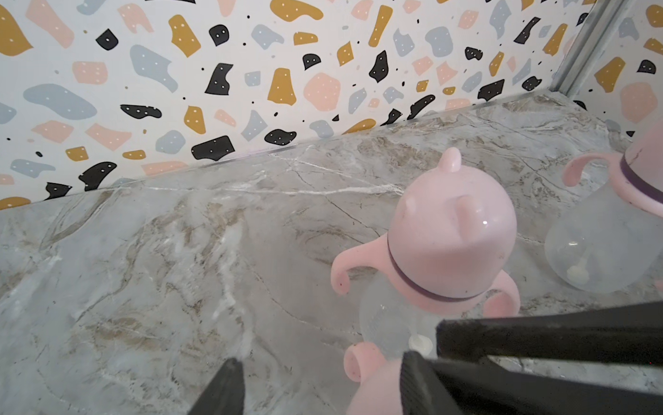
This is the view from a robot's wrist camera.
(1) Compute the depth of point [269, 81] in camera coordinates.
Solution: 16.4 in.
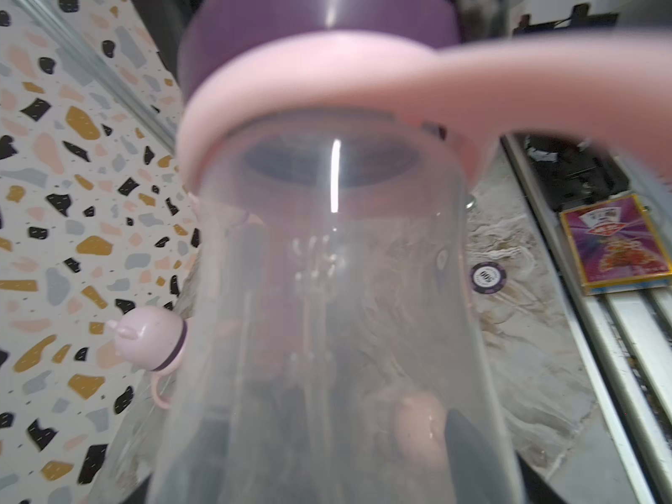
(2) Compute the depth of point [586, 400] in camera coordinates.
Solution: 9.4 in.
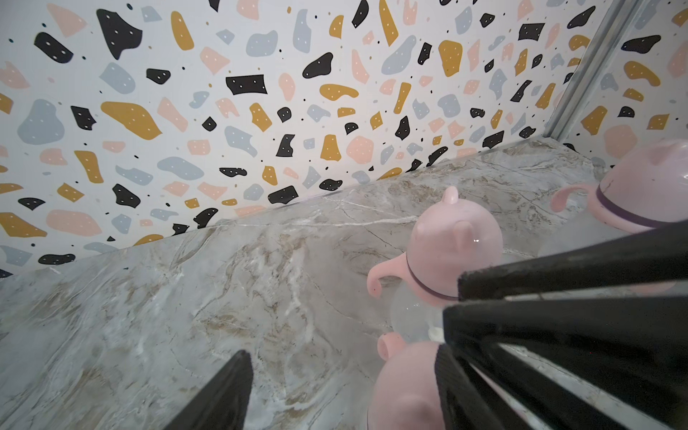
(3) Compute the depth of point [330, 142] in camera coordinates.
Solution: 17.6 in.
